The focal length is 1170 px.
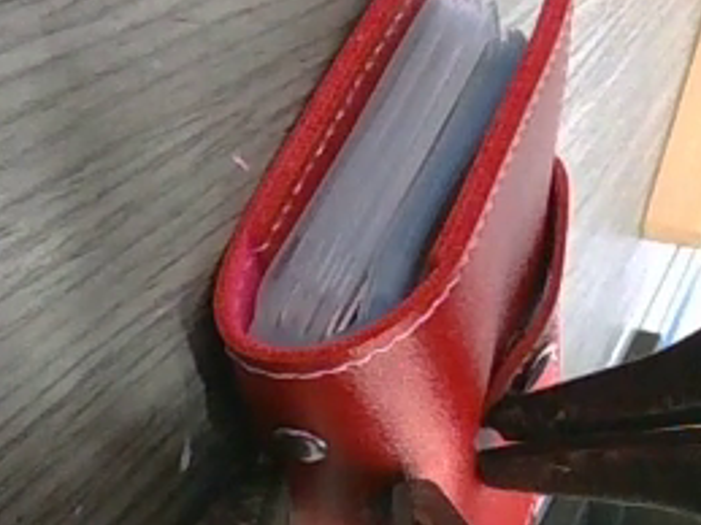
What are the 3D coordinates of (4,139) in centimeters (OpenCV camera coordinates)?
(-2.7, -1.0, 9.3)

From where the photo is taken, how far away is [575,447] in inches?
6.23

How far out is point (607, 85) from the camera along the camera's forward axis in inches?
12.52

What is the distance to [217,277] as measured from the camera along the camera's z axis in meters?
0.127

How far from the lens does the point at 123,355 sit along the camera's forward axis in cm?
11.4

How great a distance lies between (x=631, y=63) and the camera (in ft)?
1.139

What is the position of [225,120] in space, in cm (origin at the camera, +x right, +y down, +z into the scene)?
(-1.3, -1.5, 12.6)

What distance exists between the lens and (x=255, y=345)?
0.407 ft

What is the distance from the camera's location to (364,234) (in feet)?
0.447

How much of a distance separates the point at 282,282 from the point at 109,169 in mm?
31

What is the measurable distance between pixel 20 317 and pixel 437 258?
0.160 ft

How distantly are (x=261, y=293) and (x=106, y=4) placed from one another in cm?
4.0

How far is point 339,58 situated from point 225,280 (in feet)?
0.113

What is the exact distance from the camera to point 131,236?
4.42 inches

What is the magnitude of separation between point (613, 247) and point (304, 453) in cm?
25.8

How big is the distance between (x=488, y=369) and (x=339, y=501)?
0.031 m

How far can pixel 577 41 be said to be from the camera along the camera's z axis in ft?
0.904

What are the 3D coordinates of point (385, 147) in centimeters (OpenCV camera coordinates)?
(0.4, -1.4, 14.3)
